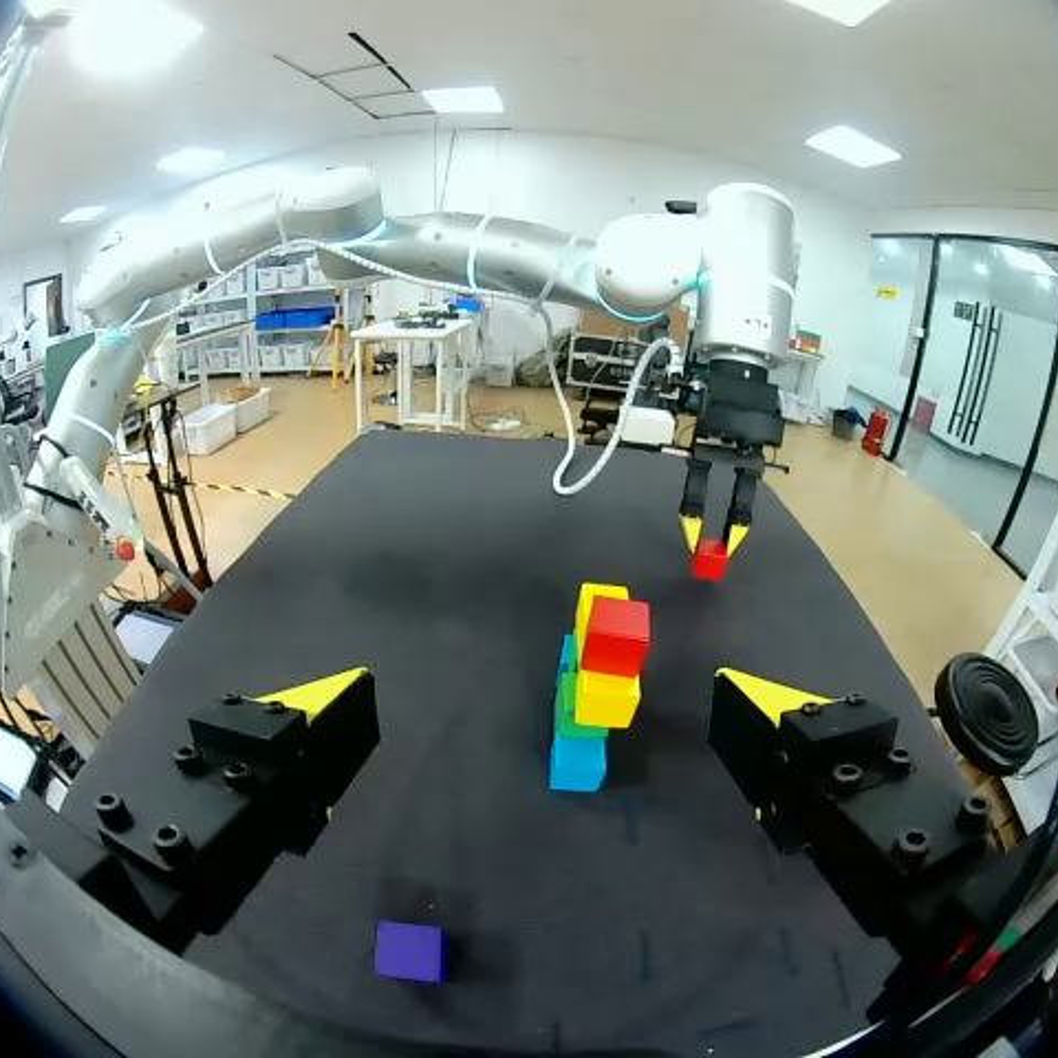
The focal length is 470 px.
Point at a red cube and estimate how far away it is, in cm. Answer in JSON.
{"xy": [618, 629], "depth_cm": 22.2}
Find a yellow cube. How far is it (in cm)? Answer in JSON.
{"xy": [607, 699], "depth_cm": 22.6}
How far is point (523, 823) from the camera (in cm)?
22.7
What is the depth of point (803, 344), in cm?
411.4
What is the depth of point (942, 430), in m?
3.071
